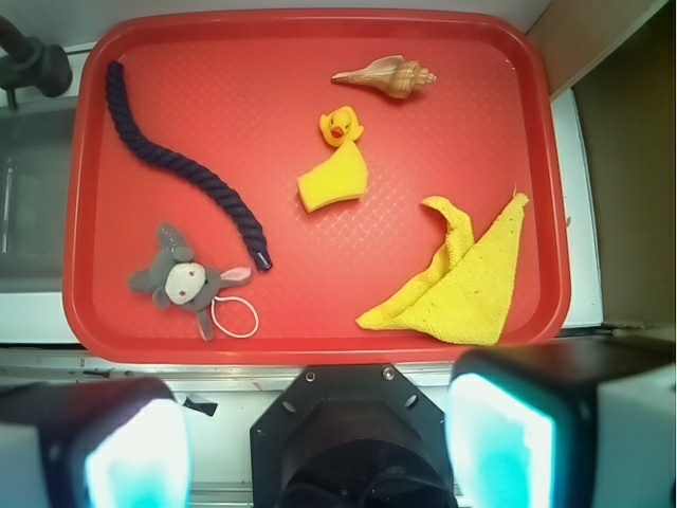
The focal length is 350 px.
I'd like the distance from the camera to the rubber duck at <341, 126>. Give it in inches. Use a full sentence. Judging by eye, the rubber duck at <341, 126> is 11.1 in from the camera.
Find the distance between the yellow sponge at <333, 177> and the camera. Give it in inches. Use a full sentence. In camera coordinates, the yellow sponge at <333, 177> has a depth of 10.6 in.
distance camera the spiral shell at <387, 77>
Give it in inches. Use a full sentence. From the viewpoint of this photo, the spiral shell at <387, 77> is 11.1 in away.
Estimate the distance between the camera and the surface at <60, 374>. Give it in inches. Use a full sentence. The z-distance from the camera to the surface at <60, 374> is 10.9 in.
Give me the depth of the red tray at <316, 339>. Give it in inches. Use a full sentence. Seen from the camera, the red tray at <316, 339> lies at a depth of 11.1 in.
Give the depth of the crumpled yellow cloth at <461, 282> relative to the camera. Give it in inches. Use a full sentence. The image puts the crumpled yellow cloth at <461, 282> at a depth of 10.6 in.
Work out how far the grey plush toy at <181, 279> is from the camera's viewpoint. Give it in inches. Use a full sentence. The grey plush toy at <181, 279> has a depth from the camera of 10.0 in.
